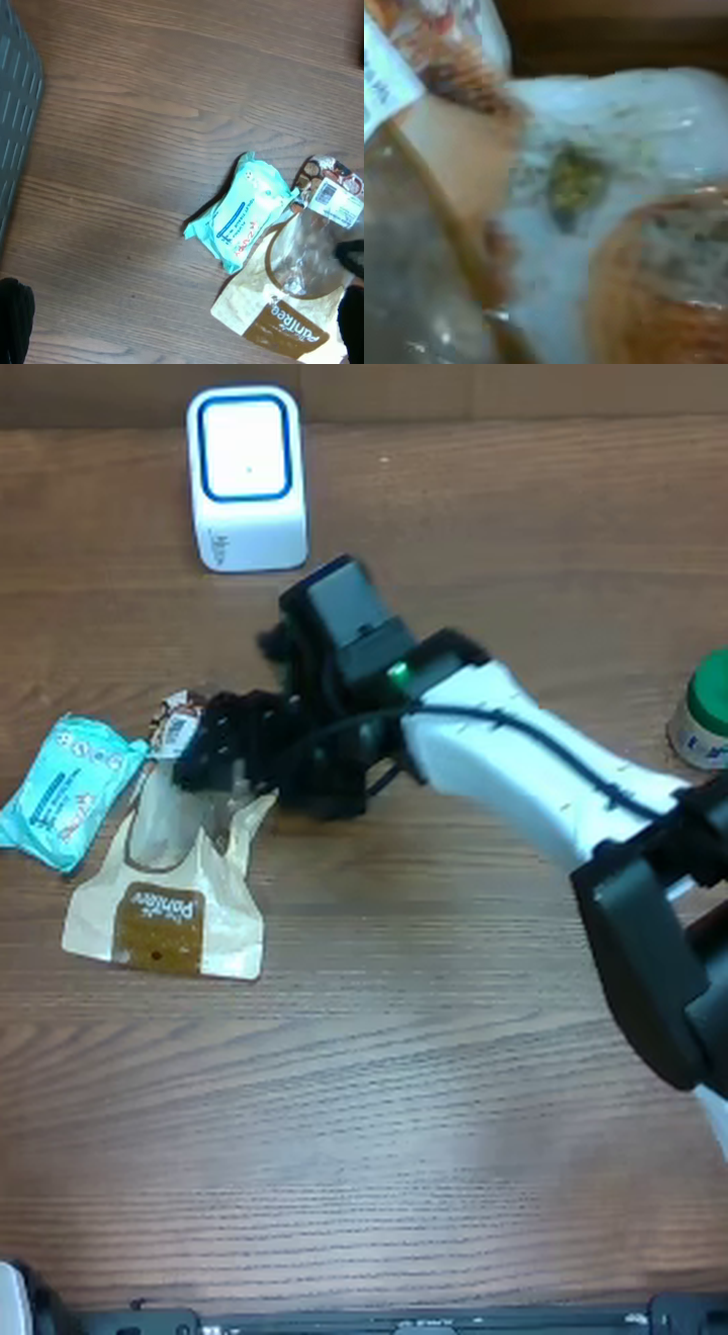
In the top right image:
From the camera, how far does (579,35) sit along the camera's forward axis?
0.11 meters

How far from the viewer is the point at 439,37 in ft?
0.33

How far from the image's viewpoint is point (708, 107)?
9.1cm

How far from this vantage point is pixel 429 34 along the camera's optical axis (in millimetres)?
98

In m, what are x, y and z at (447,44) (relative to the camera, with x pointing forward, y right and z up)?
(0.100, -0.018, 0.026)

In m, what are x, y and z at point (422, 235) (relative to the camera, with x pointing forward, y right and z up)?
(0.085, -0.020, -0.009)

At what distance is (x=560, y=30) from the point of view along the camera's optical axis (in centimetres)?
10.8

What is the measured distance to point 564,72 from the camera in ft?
0.36

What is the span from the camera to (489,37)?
4.16 inches

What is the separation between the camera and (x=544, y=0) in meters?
0.11

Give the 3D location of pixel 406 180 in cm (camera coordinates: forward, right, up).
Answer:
(8.4, -2.2, 0.0)

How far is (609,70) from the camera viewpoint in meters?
0.10
